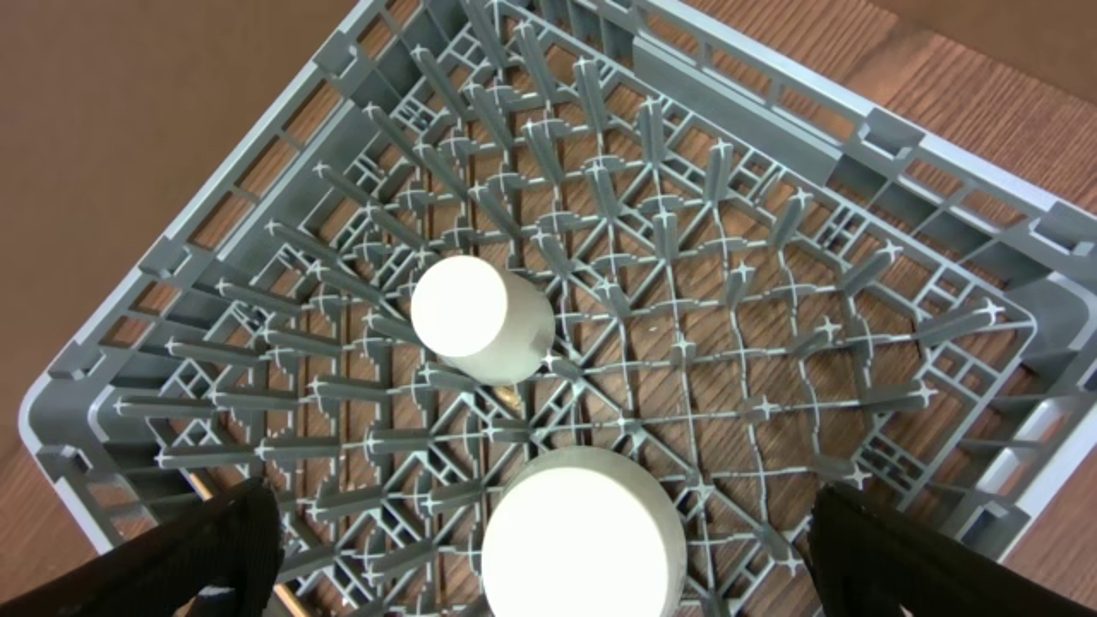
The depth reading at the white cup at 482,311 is 30.4 cm.
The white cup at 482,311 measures 6.0 cm across.
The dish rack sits 36.9 cm from the camera.
